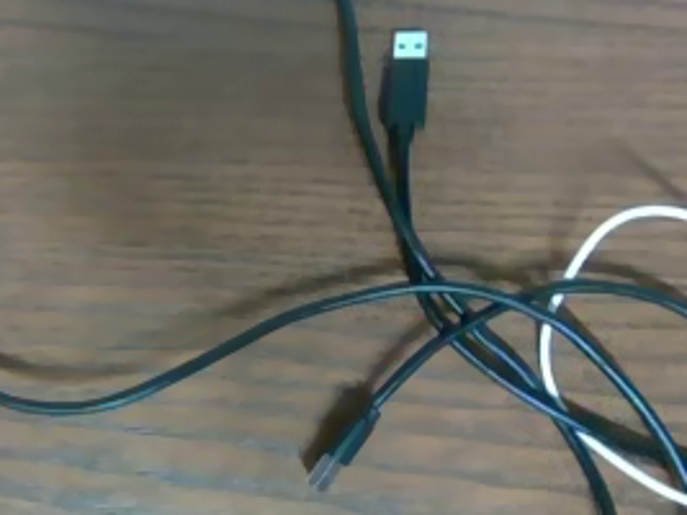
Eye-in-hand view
Question: What is the direct line distance between the point at (394, 70) and the point at (263, 318)?
[1] 2 inches
[2] 4 inches
Answer: 2

Question: Estimate depth: the black plug near (407, 63).
[1] 55 inches
[2] 27 inches
[3] 6 inches
[4] 13 inches
Answer: 4

Question: In this picture, how far from the camera is the smaller plug near (346, 444)?
[1] 12 inches
[2] 23 inches
Answer: 1

Question: How far is the point at (461, 366) from where the picture was taken?
[1] 34 inches
[2] 12 inches
[3] 20 inches
[4] 7 inches
Answer: 2

